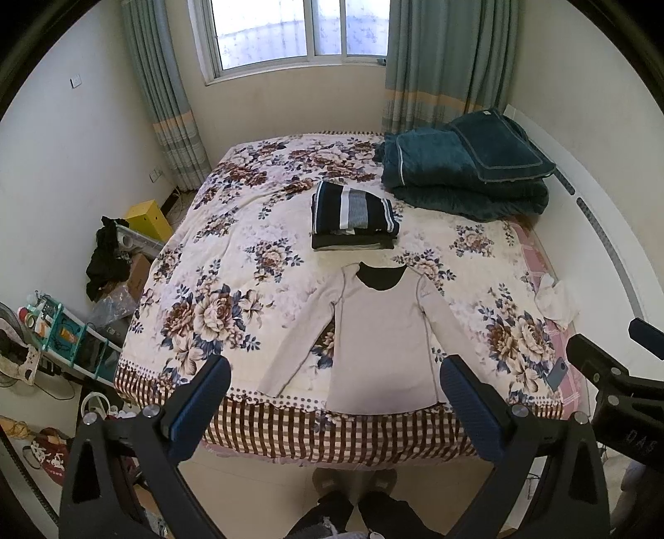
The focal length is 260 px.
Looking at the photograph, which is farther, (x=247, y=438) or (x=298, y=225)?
(x=298, y=225)

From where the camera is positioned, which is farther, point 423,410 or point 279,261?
point 279,261

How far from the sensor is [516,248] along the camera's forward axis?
36.01 inches

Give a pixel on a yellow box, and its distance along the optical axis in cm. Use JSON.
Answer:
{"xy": [150, 216], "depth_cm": 146.9}

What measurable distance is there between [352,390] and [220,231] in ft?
2.778

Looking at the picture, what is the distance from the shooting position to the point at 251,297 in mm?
835

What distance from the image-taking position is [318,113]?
1.595 meters

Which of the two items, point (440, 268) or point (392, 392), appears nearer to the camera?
point (392, 392)

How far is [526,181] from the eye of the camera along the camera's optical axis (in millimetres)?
793

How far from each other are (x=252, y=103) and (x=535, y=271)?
2112 mm

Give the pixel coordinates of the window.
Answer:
[302, 29]

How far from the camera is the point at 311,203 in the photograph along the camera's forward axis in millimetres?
1097

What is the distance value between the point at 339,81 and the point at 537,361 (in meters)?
1.918

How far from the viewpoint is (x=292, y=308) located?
31.55 inches

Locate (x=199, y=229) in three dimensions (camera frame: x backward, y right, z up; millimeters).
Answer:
(-1067, -632, 237)

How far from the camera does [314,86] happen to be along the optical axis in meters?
1.420

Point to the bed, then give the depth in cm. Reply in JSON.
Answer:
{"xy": [233, 265], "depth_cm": 92.0}

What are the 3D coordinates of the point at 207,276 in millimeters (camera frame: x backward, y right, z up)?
(-898, -487, 11)

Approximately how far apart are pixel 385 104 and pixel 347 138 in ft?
1.287

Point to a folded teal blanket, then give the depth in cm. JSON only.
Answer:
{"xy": [461, 174], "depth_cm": 91.0}

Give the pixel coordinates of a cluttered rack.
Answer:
(62, 331)

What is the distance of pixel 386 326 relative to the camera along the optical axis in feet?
2.407
